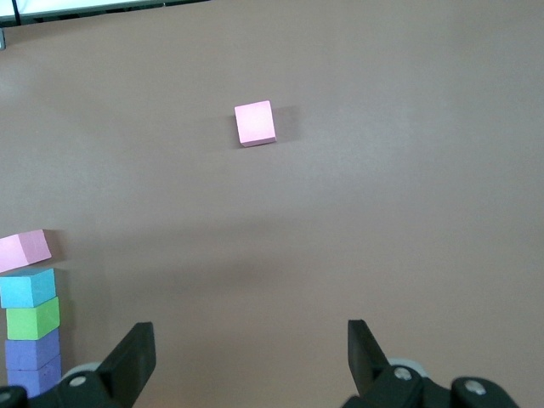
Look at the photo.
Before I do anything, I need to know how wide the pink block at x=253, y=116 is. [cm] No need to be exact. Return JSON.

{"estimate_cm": 6}

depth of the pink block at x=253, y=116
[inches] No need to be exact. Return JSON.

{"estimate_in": 22}

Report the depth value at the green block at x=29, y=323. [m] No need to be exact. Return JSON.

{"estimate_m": 0.60}

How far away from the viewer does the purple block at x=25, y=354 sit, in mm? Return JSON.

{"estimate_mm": 612}

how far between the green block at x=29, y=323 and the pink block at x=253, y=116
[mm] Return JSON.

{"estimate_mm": 561}

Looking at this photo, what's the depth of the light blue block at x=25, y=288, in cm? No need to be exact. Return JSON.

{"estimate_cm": 60}

